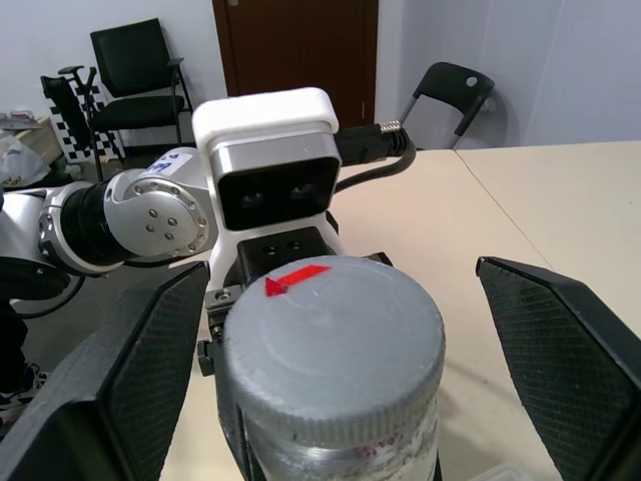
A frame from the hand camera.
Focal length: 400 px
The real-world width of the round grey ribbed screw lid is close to 4cm.
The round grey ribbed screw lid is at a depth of 7cm.
